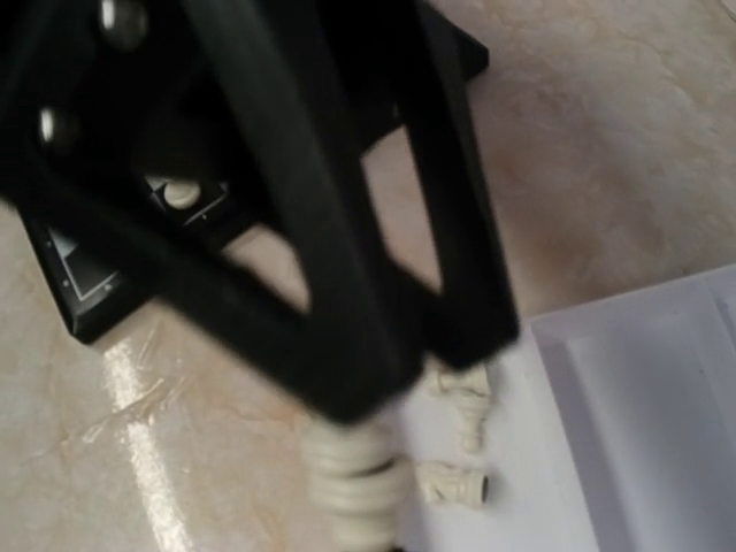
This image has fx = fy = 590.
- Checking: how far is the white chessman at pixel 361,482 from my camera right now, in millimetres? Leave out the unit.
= 86
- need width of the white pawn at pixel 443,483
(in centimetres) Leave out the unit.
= 1.4
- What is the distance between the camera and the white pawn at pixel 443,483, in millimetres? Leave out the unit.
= 234
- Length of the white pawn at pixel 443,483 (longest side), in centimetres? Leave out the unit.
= 2.9
